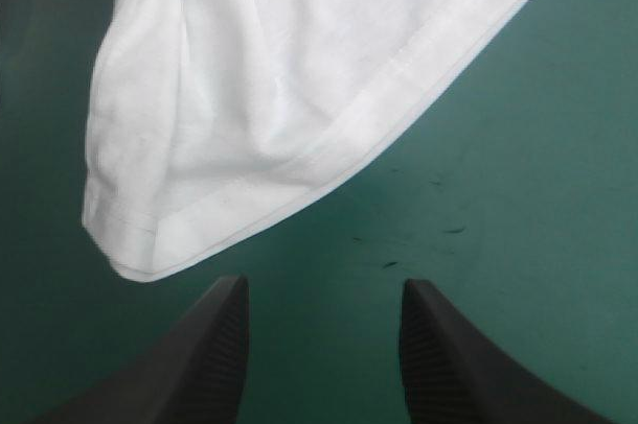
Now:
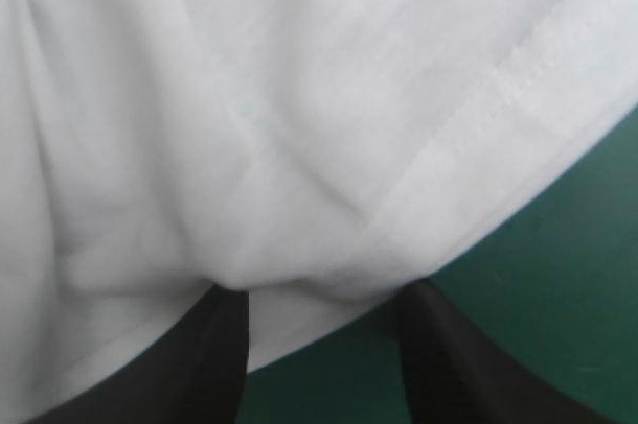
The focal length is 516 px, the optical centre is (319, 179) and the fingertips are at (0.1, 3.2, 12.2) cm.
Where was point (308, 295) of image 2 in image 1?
[296, 179]
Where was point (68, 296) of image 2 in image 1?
[170, 172]
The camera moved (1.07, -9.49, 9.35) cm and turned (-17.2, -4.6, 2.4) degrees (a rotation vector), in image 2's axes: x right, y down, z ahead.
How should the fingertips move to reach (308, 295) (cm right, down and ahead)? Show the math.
In image 1: (296, 179)
Lens distortion: small
With the camera's turn undone = (296, 179) rotated by (17.2, 4.6, -2.4) degrees = (334, 19)
Parallax in y = 19 - 295 = -276 px
Pixels from centre = 19 - 179 = -160 px
Depth = (focal length * move down - pixels from centre * move ahead) / parallax = (516 * (-9.49) - (-160) * 9.35) / (-276) = (-4896.84 - (-1496)) / (-276) = -3400.84 / (-276) = 12.3 cm
Right of the camera = (x - centre x) * depth / focal length = (308 - 319) * 12.3 / 516 = -0.3 cm
Down from the camera = (y - centre y) * depth / focal length = (295 - 179) * 12.3 / 516 = 2.8 cm
From the fingertips = (right, down, depth) - fingertips = (-0.3, 2.8, 12.3) - (0.1, 3.2, 12.2) = (-0.4, -0.4, 0.1) cm
Between the fingers? yes
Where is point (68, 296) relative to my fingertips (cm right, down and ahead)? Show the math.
In image 1: (170, 172)
Lens distortion: small
With the camera's turn undone = (170, 172) rotated by (17.2, 4.6, -2.4) degrees = (205, 19)
Parallax in y = 19 - 296 = -277 px
Pixels from centre = 19 - 179 = -160 px
Depth = (focal length * move down - pixels from centre * move ahead) / parallax = (516 * (-9.49) - (-160) * 9.35) / (-277) = (-4896.84 - (-1496)) / (-277) = -3400.84 / (-277) = 12.3 cm
Right of the camera = (x - centre x) * depth / focal length = (68 - 319) * 12.3 / 516 = -6.0 cm
Down from the camera = (y - centre y) * depth / focal length = (296 - 179) * 12.3 / 516 = 2.8 cm
From the fingertips = (right, down, depth) - fingertips = (-6.0, 2.8, 12.3) - (0.1, 3.2, 12.2) = (-6.1, -0.4, 0.1) cm
Between the fingers? no
